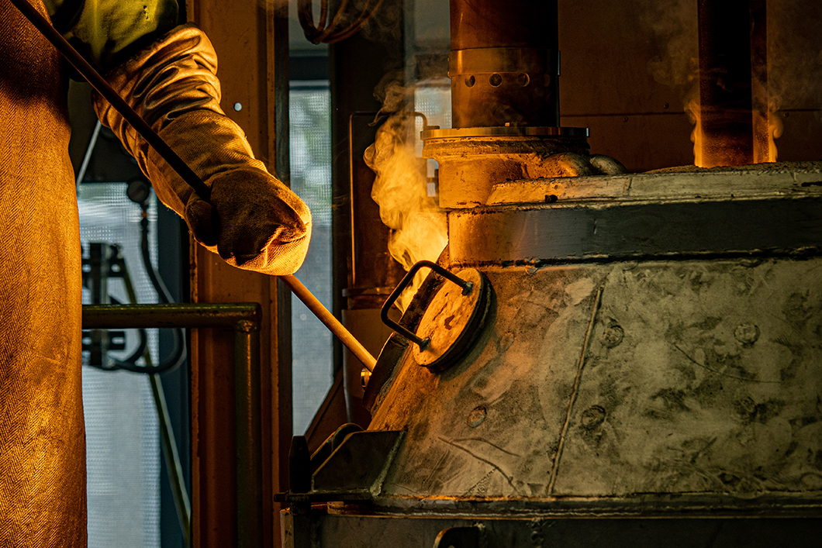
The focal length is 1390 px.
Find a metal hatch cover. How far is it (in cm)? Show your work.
Position in the image: (452, 321)
Edge pixels: (425, 367), (481, 273)
Size in pixels = sqrt((481 - 425)^2 + (367 - 273)^2) = 109 px
True size: about 15.3 cm
Depth = focal length * true size / size in pixels = 1390 * 15.3 / 109 = 195.1 cm
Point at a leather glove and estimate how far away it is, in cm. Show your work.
Position in the image: (209, 153)
Edge pixels: (138, 54), (286, 274)
Size in pixels = sqrt((286 - 138)^2 + (274 - 54)^2) = 265 px
True size: about 40.6 cm
Depth = focal length * true size / size in pixels = 1390 * 40.6 / 265 = 213.0 cm
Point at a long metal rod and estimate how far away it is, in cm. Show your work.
Position in the image: (329, 321)
Edge pixels: (285, 276), (374, 367)
Size in pixels = sqrt((374 - 285)^2 + (367 - 276)^2) = 127 px
True size: about 20.6 cm
Depth = focal length * true size / size in pixels = 1390 * 20.6 / 127 = 225.5 cm
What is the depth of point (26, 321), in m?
2.03
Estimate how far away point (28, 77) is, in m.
2.10
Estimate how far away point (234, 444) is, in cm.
304.0
